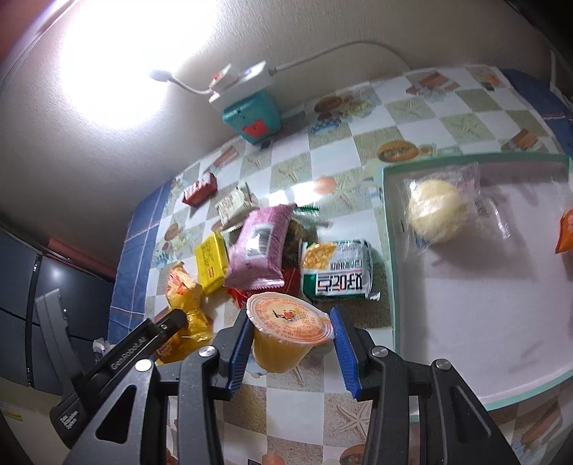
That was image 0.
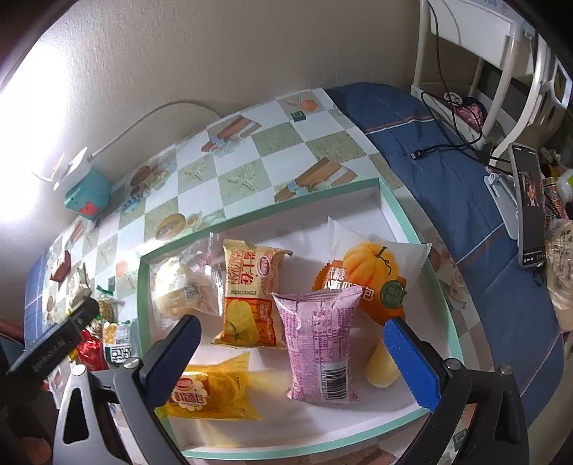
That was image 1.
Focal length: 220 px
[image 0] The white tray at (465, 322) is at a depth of 13 cm.
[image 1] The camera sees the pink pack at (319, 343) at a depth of 13 cm.
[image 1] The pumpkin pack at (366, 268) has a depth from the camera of 15 cm.
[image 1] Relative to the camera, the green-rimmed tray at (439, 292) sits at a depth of 16 cm.
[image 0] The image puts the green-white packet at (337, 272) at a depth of 19 cm.
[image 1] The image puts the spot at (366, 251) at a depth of 16 cm.
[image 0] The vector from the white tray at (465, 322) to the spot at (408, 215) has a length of 11 cm.
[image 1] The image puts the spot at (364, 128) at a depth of 28 cm.
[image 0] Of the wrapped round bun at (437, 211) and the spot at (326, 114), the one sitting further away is the spot at (326, 114).
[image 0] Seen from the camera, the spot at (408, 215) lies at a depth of 18 cm.
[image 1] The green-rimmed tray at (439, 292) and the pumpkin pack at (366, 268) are 8 cm apart.
